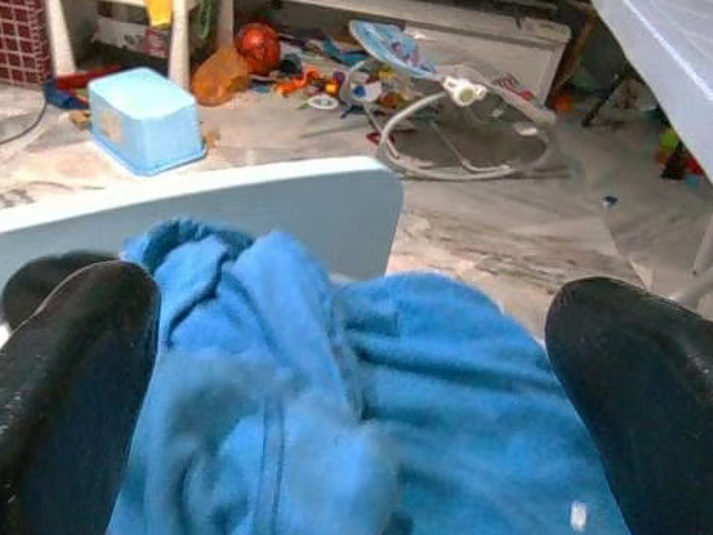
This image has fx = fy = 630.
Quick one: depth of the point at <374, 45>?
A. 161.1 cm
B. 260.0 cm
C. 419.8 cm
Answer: A
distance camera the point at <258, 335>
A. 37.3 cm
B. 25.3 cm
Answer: B
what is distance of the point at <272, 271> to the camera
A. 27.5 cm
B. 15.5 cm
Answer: A
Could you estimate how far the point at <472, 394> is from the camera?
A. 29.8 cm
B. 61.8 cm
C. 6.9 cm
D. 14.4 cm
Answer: A
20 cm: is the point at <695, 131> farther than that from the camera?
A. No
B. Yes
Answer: B
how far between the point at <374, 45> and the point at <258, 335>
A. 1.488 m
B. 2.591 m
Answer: A
